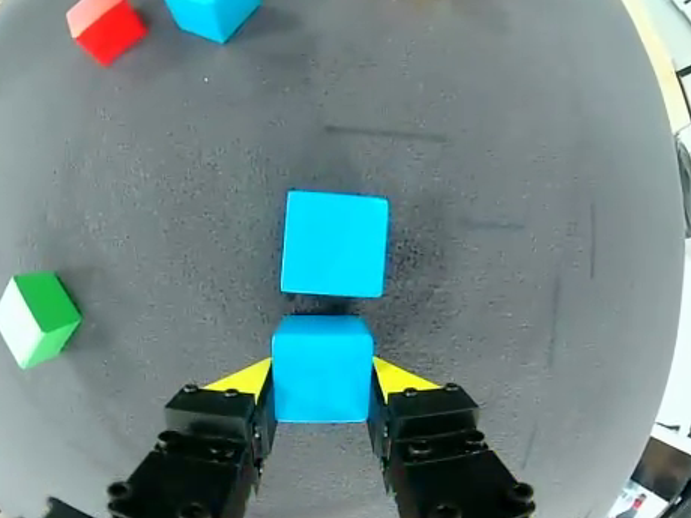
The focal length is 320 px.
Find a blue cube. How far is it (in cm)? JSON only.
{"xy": [334, 236], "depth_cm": 9.2}
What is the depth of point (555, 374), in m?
0.131
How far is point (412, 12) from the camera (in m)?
0.126
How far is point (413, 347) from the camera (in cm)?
12.4
